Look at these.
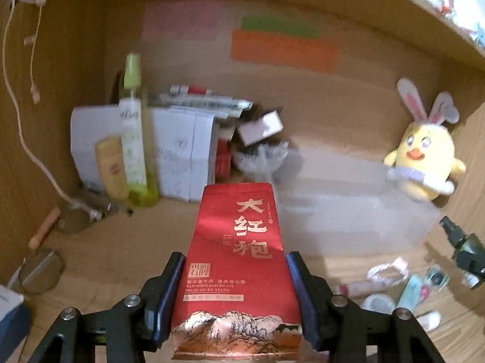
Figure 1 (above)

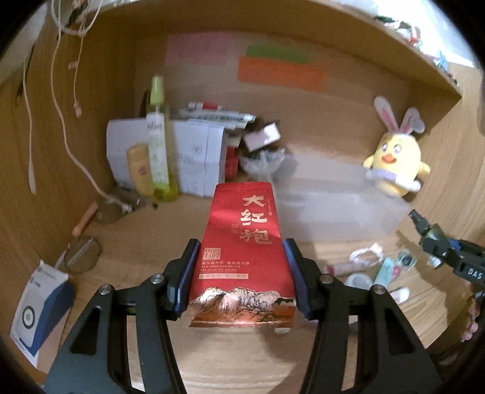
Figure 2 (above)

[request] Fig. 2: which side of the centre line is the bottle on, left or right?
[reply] left
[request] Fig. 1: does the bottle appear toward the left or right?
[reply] left
